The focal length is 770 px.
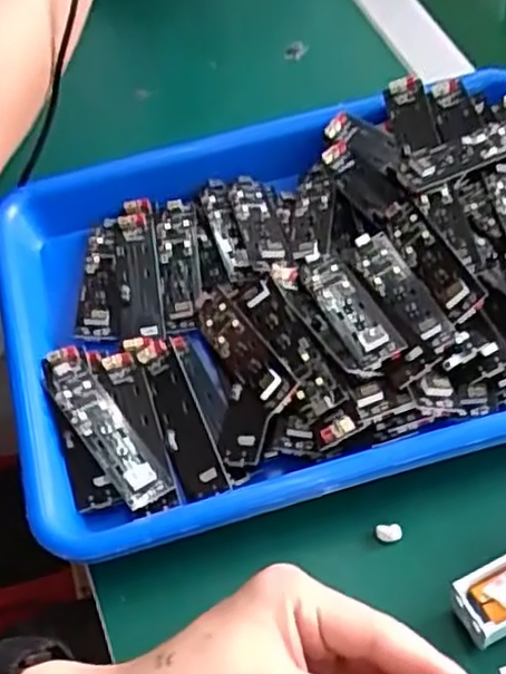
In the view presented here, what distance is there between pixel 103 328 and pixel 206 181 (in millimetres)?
119

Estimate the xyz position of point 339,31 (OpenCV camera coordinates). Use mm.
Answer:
(84, -278, 806)

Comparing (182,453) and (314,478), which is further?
(182,453)

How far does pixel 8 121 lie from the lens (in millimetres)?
454

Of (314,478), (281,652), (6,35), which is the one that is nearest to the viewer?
(281,652)

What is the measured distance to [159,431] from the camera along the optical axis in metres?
0.385

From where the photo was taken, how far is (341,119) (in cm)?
49.2

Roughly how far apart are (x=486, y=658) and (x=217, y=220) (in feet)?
0.962

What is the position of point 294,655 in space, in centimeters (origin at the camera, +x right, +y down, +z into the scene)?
(1.4, 10.9, 24.6)

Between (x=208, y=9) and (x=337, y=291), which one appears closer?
(x=337, y=291)

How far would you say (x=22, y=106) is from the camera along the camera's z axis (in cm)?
45.6

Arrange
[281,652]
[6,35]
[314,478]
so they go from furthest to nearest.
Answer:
[6,35] > [314,478] > [281,652]

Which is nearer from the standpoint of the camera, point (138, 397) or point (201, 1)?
point (138, 397)

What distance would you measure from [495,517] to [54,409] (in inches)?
8.96

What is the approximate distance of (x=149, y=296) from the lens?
446 mm

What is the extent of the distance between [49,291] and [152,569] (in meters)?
0.183

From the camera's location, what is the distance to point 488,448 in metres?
0.356

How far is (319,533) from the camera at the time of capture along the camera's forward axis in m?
0.348

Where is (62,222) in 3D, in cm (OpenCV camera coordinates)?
(-11.3, -6.4, 49.5)

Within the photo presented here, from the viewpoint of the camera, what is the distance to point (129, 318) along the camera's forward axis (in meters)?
0.441

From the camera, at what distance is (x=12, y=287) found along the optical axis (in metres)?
0.444

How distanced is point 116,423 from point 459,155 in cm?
24.3

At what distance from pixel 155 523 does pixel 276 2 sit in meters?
0.565
